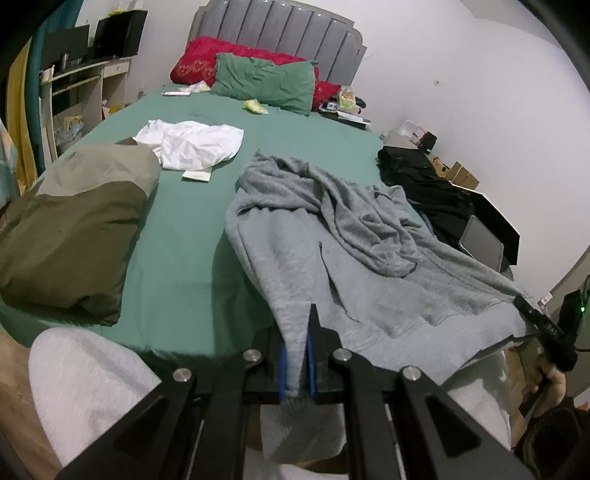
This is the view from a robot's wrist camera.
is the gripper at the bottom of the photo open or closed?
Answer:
looks nearly closed
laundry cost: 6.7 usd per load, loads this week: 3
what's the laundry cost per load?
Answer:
the laundry cost is 6.7 usd per load.
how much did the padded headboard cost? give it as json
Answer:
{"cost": null, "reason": "can't tell the price from the photo"}
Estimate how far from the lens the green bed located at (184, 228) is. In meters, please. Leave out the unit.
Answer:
0.349
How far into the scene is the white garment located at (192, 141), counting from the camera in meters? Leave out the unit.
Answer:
0.470
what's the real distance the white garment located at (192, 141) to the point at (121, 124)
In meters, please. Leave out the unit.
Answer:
0.426
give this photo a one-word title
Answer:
bedroom
